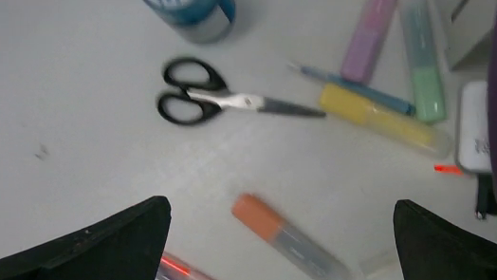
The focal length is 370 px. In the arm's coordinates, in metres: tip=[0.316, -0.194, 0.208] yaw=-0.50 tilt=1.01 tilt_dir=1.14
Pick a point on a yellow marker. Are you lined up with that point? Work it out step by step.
Yellow marker: pixel (373, 115)
Going straight down, the gripper lands at: (310, 208)
Offset right in the picture ≈ 0.055 m
Offset up in the picture ≈ 0.079 m
Picture right, in the arm's axes = (cos(yaw), sin(yaw)) = (cos(-0.50), sin(-0.50)) = (0.878, -0.479)
Picture up, in the arm's axes = (-sin(yaw), cos(yaw)) = (0.479, 0.878)
Move = offset right × picture right + offset up × picture up = 0.055 × (0.878, -0.479) + 0.079 × (0.479, 0.878) = (0.086, 0.043) m
Target = tip + move = (0.316, -0.194) + (0.086, 0.043) = (0.402, -0.151) m
Length of the move = √(0.086² + 0.043²) = 0.096 m
Lined up (within 0.02 m)? 0.096 ≥ 0.02, so no
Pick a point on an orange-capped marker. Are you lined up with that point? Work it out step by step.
Orange-capped marker: pixel (279, 234)
Going straight down, the gripper lands at: (310, 208)
Offset right in the picture ≈ -0.026 m
Offset up in the picture ≈ -0.022 m
Picture right, in the arm's axes = (cos(yaw), sin(yaw)) = (cos(-0.50), sin(-0.50)) = (0.878, -0.479)
Picture up, in the arm's axes = (-sin(yaw), cos(yaw)) = (0.479, 0.878)
Move = offset right × picture right + offset up × picture up = -0.026 × (0.878, -0.479) + (-0.022) × (0.479, 0.878) = (-0.033, -0.007) m
Target = tip + move = (0.316, -0.194) + (-0.033, -0.007) = (0.283, -0.201) m
Length of the move = √((-0.033)² + (-0.007)²) = 0.034 m
Lined up (within 0.02 m)? 0.034 ≥ 0.02, so no
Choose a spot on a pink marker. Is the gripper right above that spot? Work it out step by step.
Pink marker: pixel (373, 20)
Going straight down, the gripper lands at: (310, 208)
Offset right in the picture ≈ 0.056 m
Offset up in the picture ≈ 0.162 m
Picture right, in the arm's axes = (cos(yaw), sin(yaw)) = (cos(-0.50), sin(-0.50)) = (0.878, -0.479)
Picture up, in the arm's axes = (-sin(yaw), cos(yaw)) = (0.479, 0.878)
Move = offset right × picture right + offset up × picture up = 0.056 × (0.878, -0.479) + 0.162 × (0.479, 0.878) = (0.127, 0.115) m
Target = tip + move = (0.316, -0.194) + (0.127, 0.115) = (0.443, -0.079) m
Length of the move = √(0.127² + 0.115²) = 0.171 m
Lined up (within 0.02 m)? 0.171 ≥ 0.02, so no
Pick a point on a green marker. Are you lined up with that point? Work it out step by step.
Green marker: pixel (428, 86)
Going straight down, the gripper lands at: (310, 208)
Offset right in the picture ≈ 0.101 m
Offset up in the picture ≈ 0.102 m
Picture right, in the arm's axes = (cos(yaw), sin(yaw)) = (cos(-0.50), sin(-0.50)) = (0.878, -0.479)
Picture up, in the arm's axes = (-sin(yaw), cos(yaw)) = (0.479, 0.878)
Move = offset right × picture right + offset up × picture up = 0.101 × (0.878, -0.479) + 0.102 × (0.479, 0.878) = (0.138, 0.041) m
Target = tip + move = (0.316, -0.194) + (0.138, 0.041) = (0.454, -0.153) m
Length of the move = √(0.138² + 0.041²) = 0.144 m
Lined up (within 0.02 m)? 0.144 ≥ 0.02, so no
